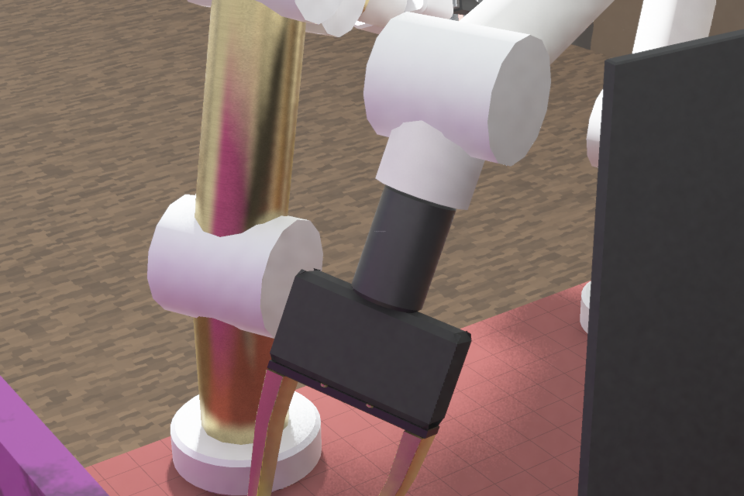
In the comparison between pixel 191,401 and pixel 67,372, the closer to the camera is pixel 191,401.
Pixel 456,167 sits 904 mm from the camera.
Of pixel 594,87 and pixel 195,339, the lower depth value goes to pixel 195,339.
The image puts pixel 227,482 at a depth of 1174 mm.
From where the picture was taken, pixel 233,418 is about 1178 mm away.
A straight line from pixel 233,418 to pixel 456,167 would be 368 mm long.
